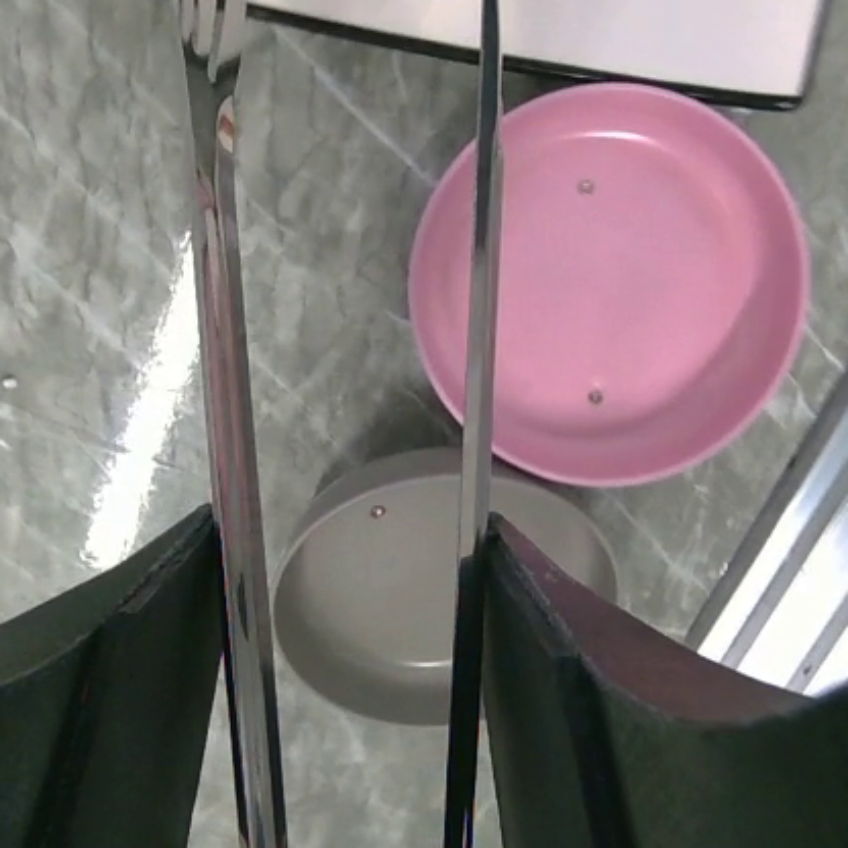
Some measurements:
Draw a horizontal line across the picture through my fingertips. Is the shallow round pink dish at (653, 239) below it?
no
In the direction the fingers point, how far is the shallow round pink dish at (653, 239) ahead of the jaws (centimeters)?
12.0
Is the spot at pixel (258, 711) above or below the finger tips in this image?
below
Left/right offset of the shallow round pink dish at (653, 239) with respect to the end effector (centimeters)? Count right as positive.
+8.7
